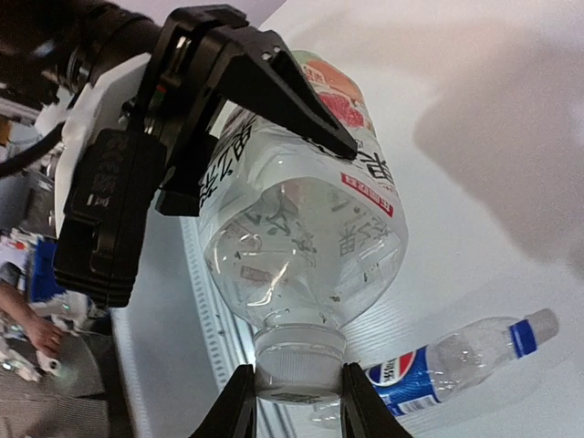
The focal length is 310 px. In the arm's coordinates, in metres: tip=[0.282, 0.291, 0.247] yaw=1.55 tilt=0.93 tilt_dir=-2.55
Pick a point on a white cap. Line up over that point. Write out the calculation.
White cap: pixel (298, 356)
Spot straight below the gripper: (297, 378)
Gap right in the picture ~ 0.005 m
Gap up in the picture ~ 0.009 m
Picture right, in the arm's axes = (cos(yaw), sin(yaw)) = (cos(1.55), sin(1.55)) = (0.021, 1.000)
Picture up, in the arm's axes = (-sin(yaw), cos(yaw)) = (-1.000, 0.021)
Move = gap right * picture right + gap up * picture up = 0.005 * (0.021, 1.000) + 0.009 * (-1.000, 0.021) = (-0.009, 0.005) m
Goal = tip + move = (0.282, 0.291) + (-0.009, 0.005) = (0.273, 0.296) m
Length of the move = sqrt((-0.009)**2 + 0.005**2) = 0.010 m
Lined up already (within 0.02 m)? 0.010 < 0.02, so yes
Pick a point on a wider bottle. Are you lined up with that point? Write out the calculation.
Wider bottle: pixel (303, 228)
Spot straight below the gripper: (297, 378)
Gap right in the picture ~ 0.001 m
Gap up in the picture ~ 0.052 m
Picture right, in the arm's axes = (cos(yaw), sin(yaw)) = (cos(1.55), sin(1.55)) = (0.021, 1.000)
Picture up, in the arm's axes = (-sin(yaw), cos(yaw)) = (-1.000, 0.021)
Move = gap right * picture right + gap up * picture up = 0.001 * (0.021, 1.000) + 0.052 * (-1.000, 0.021) = (-0.052, 0.002) m
Goal = tip + move = (0.282, 0.291) + (-0.052, 0.002) = (0.230, 0.293) m
Length of the move = sqrt((-0.052)**2 + 0.002**2) = 0.052 m
Lined up (within 0.02 m)? 0.052 >= 0.02, so no
